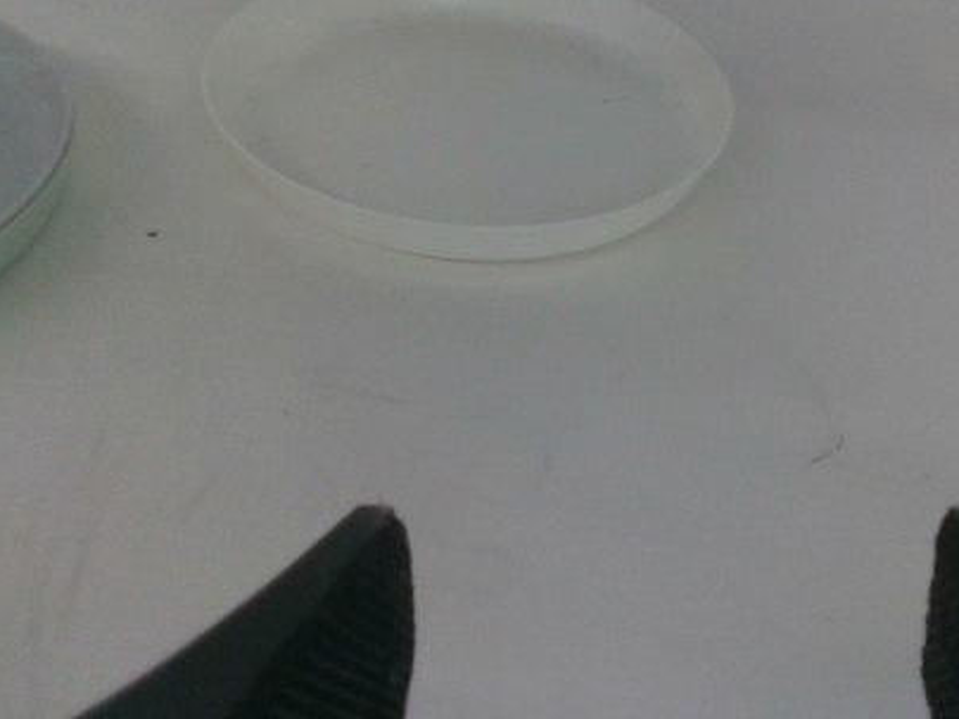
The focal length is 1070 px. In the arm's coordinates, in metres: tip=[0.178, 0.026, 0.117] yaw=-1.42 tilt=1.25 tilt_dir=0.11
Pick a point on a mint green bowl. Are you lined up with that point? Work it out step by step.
Mint green bowl: at (29, 202)
Going straight down, the gripper lands: below the image
Gap right in the image ≈ -0.171 m
Gap up in the image ≈ 0.188 m
Image right, in the arm's axes = (cos(yaw), sin(yaw)) = (cos(-1.42), sin(-1.42)) = (0.150, -0.989)
Image up, in the arm's axes = (-sin(yaw), cos(yaw)) = (0.989, 0.150)
Move = gap right × image right + gap up × image up = -0.171 × (0.150, -0.989) + 0.188 × (0.989, 0.150) = (0.160, 0.197) m
New position = tip + move = (0.178, 0.026) + (0.160, 0.197) = (0.338, 0.223) m
Distance to move = √(0.160² + 0.197²) = 0.254 m
Lined up (within 0.02 m)? 0.254 ≥ 0.02, so no
